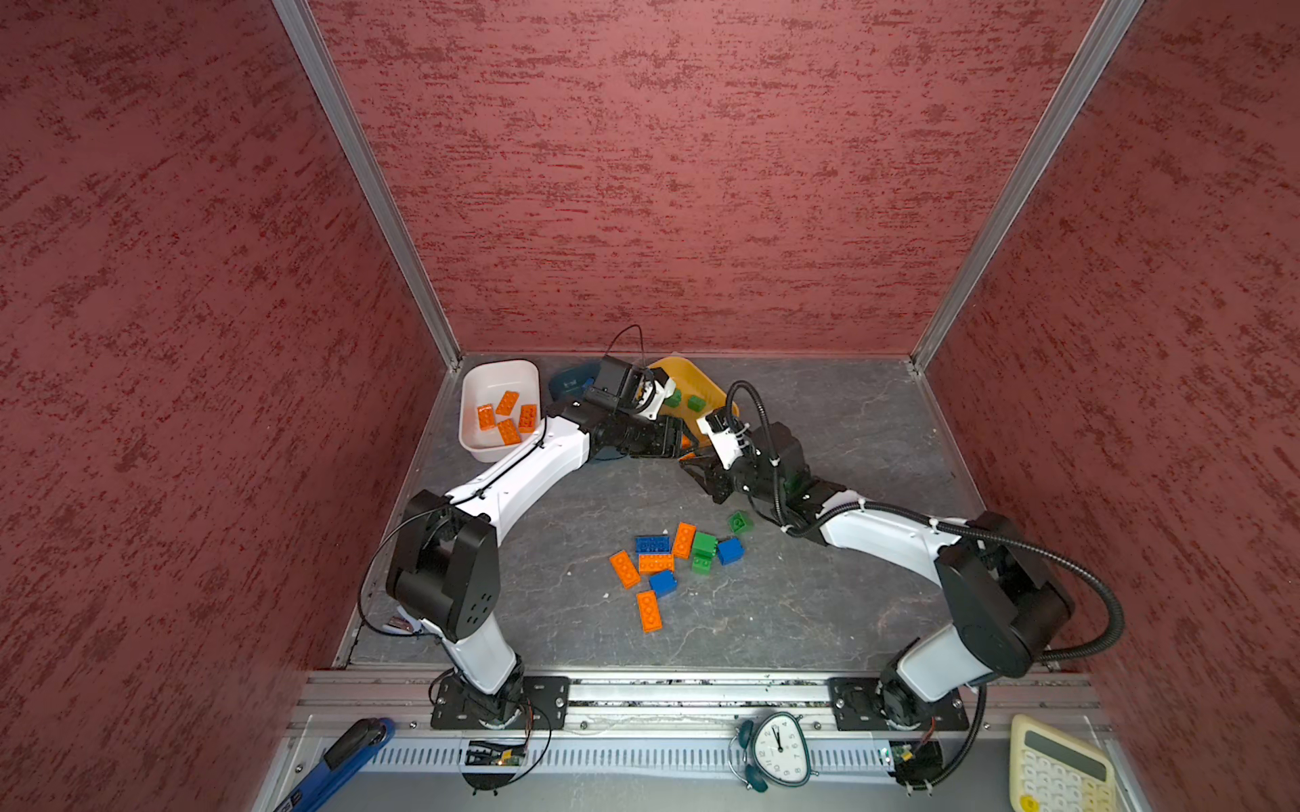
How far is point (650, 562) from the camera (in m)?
0.885
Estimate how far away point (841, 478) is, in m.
1.031
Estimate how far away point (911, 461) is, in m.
1.047
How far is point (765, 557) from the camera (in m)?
0.912
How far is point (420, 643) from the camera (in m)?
0.821
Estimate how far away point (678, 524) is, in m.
0.949
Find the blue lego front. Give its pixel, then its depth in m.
(665, 582), 0.878 m
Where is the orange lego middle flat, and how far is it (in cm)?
(648, 563), 88.5 cm
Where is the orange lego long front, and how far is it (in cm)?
(648, 608), 84.7 cm
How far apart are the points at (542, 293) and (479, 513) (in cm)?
75.0
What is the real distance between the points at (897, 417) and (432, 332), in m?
1.116
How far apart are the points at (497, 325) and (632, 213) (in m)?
0.465
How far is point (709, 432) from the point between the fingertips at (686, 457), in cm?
11.2
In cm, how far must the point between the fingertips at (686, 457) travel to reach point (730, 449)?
11.4
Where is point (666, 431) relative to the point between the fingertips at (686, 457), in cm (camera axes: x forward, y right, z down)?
-10.6, -3.6, -5.3
